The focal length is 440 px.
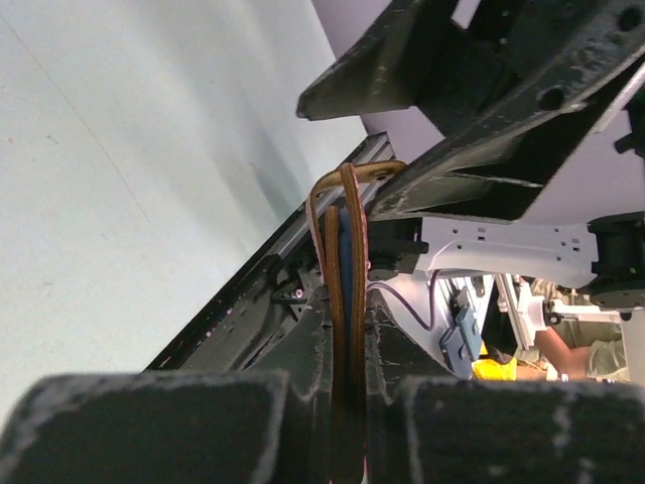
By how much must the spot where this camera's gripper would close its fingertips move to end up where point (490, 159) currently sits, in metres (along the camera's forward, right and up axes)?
(0.027, 0.059, 0.054)

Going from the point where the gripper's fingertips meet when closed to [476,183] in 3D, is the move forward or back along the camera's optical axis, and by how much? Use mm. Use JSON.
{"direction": "forward", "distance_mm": 37}

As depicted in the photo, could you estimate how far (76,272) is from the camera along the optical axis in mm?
336

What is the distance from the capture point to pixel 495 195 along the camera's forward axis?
0.20 metres

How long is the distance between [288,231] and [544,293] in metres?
1.11

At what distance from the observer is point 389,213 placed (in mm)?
180

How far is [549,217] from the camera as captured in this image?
0.73 m

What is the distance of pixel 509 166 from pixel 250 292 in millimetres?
339

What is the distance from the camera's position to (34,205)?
0.32 m

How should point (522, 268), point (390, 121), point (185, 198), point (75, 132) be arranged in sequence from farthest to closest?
point (390, 121) > point (522, 268) > point (185, 198) > point (75, 132)

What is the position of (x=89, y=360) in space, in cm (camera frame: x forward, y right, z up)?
(33.5, -17.2, -8.8)

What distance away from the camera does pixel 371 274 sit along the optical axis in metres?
0.50

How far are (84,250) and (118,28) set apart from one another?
19.8cm

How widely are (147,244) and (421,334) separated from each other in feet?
1.82

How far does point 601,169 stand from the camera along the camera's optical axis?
2.107 feet

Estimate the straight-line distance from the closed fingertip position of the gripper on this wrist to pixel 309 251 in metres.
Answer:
0.40

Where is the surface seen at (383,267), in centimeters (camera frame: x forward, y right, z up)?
(47.9, 6.9, -2.9)

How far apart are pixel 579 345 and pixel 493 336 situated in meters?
0.29

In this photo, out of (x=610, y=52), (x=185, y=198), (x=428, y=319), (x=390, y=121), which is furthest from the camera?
(x=428, y=319)

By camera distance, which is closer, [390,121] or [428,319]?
[390,121]

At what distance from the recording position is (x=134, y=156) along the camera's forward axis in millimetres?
386

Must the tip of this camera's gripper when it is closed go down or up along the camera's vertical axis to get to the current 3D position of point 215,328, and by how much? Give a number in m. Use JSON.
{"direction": "down", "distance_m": 0.064}

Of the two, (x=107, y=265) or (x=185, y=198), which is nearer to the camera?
(x=107, y=265)

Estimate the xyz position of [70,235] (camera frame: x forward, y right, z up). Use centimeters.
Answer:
(33.6, -18.6, 0.5)

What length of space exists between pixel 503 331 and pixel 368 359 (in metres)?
1.54

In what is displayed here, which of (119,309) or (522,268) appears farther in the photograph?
(522,268)

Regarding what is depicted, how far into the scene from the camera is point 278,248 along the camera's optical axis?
51.4 cm
